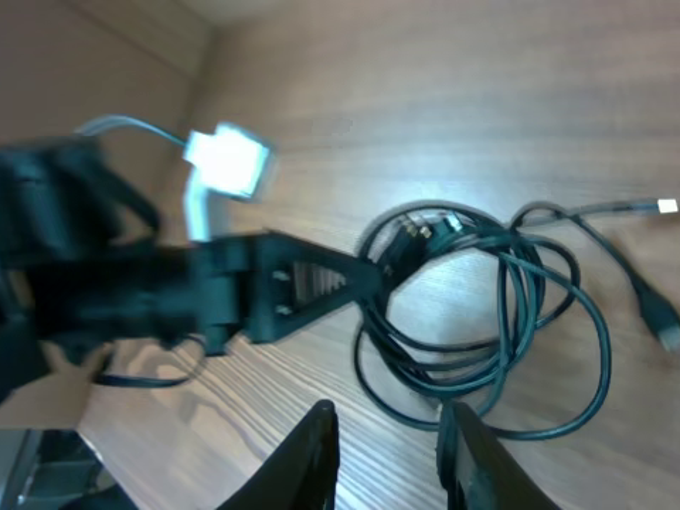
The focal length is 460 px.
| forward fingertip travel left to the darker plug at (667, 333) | 18.4 cm |
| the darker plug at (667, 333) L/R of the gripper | Right |
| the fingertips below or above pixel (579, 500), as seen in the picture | Above |
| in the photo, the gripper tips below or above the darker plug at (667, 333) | Below |
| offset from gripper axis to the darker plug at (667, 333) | Right: 18.2 cm and down: 10.3 cm |
